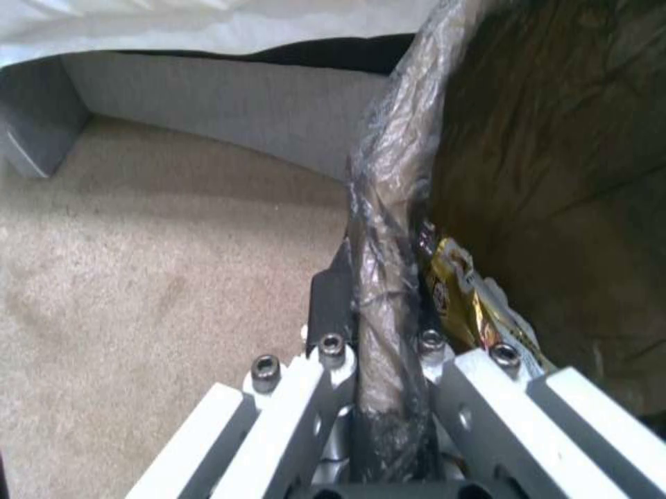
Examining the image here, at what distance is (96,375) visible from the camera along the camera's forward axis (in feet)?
1.531

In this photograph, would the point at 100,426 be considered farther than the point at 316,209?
No

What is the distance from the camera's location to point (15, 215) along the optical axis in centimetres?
58.8

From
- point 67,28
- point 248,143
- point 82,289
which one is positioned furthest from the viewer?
point 248,143

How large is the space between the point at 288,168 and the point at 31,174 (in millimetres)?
466

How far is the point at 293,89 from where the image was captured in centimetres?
53.7

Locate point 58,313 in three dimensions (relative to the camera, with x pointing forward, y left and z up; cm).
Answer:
(50.4, 41.4, -6.8)

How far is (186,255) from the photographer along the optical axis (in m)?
0.557

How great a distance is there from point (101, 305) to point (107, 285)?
0.091 ft

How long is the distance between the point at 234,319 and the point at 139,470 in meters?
0.185

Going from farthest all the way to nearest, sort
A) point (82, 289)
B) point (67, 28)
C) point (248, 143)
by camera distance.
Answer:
point (248, 143) > point (82, 289) > point (67, 28)

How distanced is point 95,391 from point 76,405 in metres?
0.024

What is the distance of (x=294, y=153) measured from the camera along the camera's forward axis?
627mm

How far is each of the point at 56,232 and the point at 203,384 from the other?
0.352 meters

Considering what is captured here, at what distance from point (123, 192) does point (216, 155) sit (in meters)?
0.172

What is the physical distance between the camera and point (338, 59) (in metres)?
0.458

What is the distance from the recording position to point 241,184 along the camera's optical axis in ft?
2.053

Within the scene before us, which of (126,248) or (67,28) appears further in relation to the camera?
(126,248)

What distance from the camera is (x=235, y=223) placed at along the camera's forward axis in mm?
588

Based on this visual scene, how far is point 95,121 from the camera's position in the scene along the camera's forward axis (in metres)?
0.681

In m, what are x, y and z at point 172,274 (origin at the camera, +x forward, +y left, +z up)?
(0.540, 0.256, -0.026)

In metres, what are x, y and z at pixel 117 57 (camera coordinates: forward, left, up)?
(0.577, 0.371, 0.255)

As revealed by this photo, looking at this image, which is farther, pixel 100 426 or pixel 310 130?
pixel 310 130
